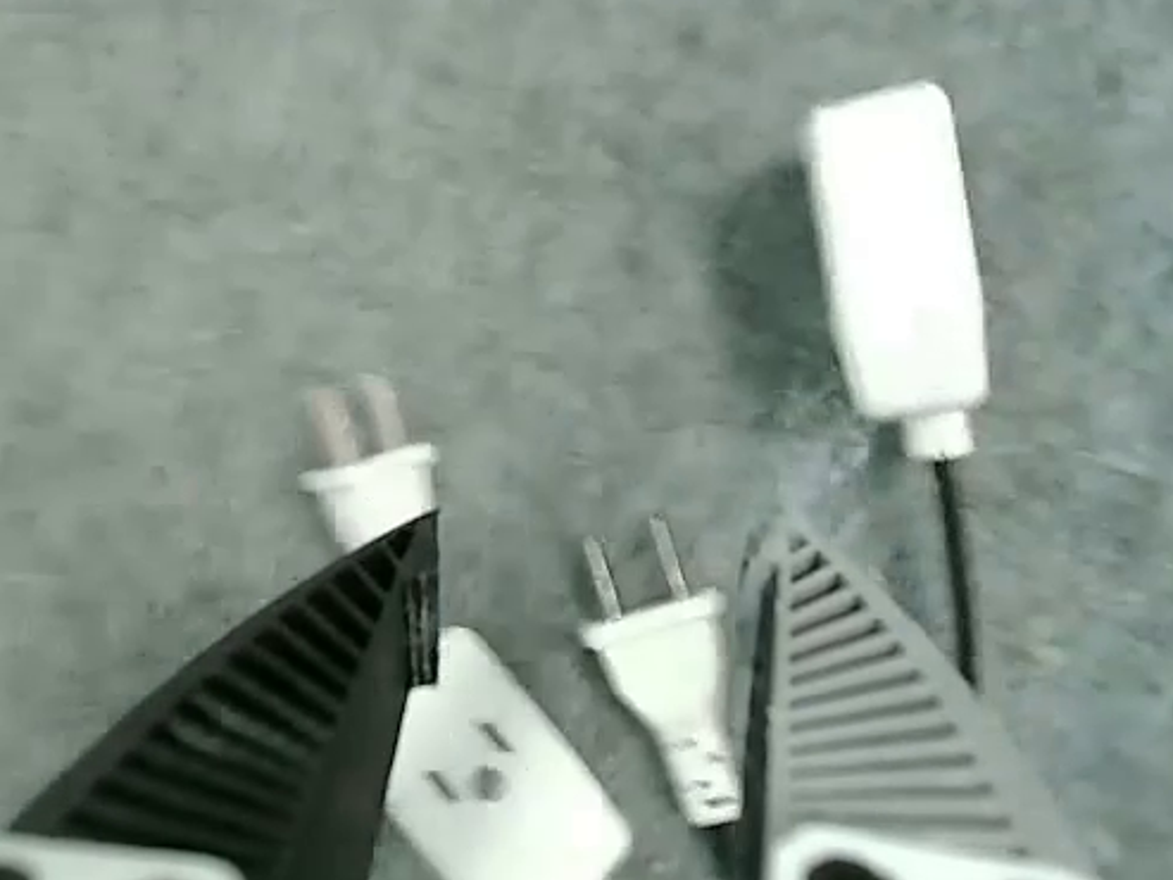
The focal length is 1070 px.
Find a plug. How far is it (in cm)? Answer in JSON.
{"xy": [660, 652], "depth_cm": 18.4}
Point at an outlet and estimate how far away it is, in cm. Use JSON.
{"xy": [496, 795], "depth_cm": 17.4}
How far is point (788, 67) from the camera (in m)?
0.193
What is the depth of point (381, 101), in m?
0.219
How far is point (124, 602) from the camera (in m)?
0.235
